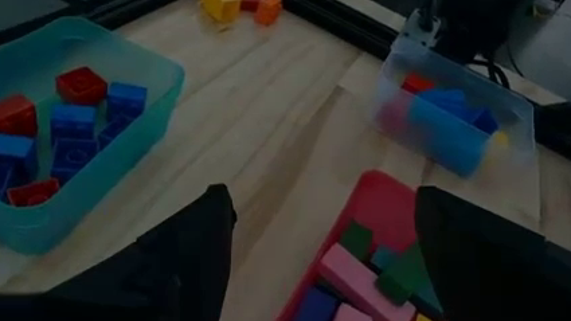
The direct distance between the surface at (86, 43) and the surface at (333, 7) works out to 40.4 centimeters.
Along the camera's viewing axis, the surface at (457, 16) is 55.4 centimeters out.
The depth at the surface at (86, 43) is 39.2 centimeters.
For the surface at (448, 74) versus the surface at (6, 149), closer to the camera is the surface at (6, 149).
From the viewpoint of this photo, the surface at (521, 149) is 48.5 centimeters away.
The segment joining the surface at (457, 16) and the surface at (101, 94) has a length of 44.3 centimeters.
Seen from the camera, the surface at (101, 94) lies at a depth of 39.5 centimeters.
